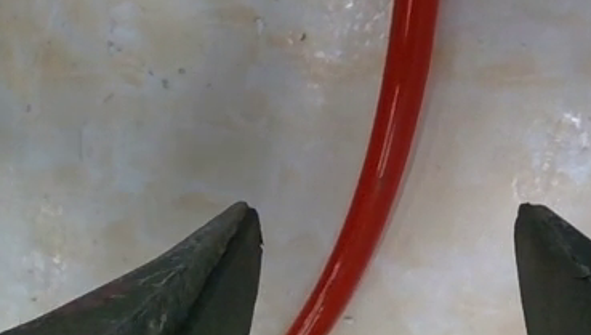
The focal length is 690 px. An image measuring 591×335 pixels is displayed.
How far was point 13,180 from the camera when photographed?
0.272 metres

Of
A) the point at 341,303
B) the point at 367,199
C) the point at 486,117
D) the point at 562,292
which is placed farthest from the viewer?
the point at 341,303

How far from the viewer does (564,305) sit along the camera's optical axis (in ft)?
0.334

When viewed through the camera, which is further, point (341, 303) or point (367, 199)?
point (341, 303)

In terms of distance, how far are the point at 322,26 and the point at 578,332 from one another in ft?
0.445

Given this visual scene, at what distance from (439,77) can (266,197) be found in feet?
0.243

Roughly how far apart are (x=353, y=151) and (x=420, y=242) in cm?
3.8

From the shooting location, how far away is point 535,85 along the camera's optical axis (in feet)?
0.638

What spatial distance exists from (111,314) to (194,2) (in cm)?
14.5

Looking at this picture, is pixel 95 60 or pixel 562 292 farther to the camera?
pixel 95 60

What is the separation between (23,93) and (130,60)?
0.045 m

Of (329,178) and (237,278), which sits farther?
(329,178)

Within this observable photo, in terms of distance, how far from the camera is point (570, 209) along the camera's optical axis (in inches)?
8.14

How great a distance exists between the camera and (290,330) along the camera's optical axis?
0.259 m

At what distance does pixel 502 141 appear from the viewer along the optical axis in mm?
205

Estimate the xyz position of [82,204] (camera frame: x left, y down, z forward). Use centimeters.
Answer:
(7.5, 1.3, 26.7)

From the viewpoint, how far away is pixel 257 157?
23.5cm

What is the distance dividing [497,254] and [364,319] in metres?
0.055

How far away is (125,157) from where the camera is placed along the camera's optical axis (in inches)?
9.92

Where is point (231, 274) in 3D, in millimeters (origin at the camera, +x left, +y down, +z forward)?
(10, 18, 124)

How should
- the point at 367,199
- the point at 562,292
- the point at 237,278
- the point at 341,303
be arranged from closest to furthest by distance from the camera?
1. the point at 562,292
2. the point at 237,278
3. the point at 367,199
4. the point at 341,303

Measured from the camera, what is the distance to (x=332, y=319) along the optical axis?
250mm

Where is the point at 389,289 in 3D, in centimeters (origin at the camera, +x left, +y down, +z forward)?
(-3.3, 4.2, 24.0)
